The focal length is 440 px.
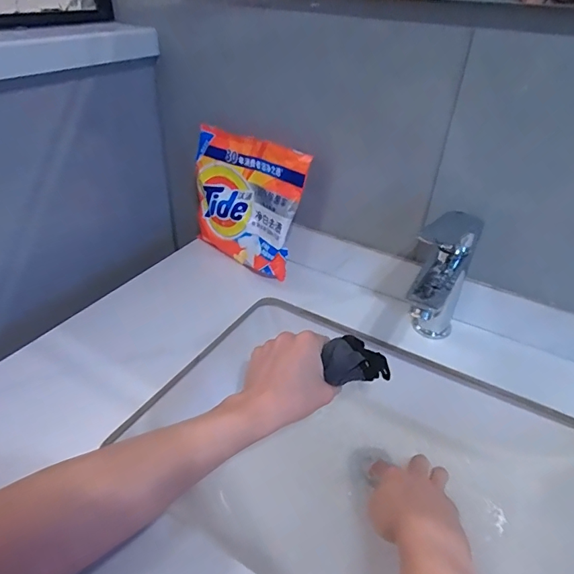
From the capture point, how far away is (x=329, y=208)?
29.73 inches

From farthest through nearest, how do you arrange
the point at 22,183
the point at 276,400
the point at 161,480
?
1. the point at 22,183
2. the point at 276,400
3. the point at 161,480

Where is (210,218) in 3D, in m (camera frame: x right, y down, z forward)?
(-0.119, -0.107, 0.685)

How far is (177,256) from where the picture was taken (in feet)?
2.253

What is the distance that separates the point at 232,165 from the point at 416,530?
49.2cm

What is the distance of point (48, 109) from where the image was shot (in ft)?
1.755

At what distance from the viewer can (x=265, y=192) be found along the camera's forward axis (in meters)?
0.605

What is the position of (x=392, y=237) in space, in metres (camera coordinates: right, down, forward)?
(0.192, -0.090, 0.798)

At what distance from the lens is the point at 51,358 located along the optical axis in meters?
0.510

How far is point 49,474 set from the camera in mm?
333

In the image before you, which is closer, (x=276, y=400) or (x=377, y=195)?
(x=276, y=400)

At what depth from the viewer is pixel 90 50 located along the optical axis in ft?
1.790

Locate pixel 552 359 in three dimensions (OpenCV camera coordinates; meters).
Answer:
(0.324, 0.089, 0.536)

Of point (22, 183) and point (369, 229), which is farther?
point (369, 229)

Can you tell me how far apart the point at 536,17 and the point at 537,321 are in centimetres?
33.2

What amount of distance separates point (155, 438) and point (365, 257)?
368mm

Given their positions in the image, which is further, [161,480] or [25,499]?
[161,480]

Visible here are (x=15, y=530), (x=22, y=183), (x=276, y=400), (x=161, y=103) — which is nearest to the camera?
(x=15, y=530)

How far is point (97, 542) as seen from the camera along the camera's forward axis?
1.062 ft

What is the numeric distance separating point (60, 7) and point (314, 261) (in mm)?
495

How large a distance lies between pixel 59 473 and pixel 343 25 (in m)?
0.542

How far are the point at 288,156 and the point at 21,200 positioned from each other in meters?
0.351

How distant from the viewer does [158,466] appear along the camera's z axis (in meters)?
0.353
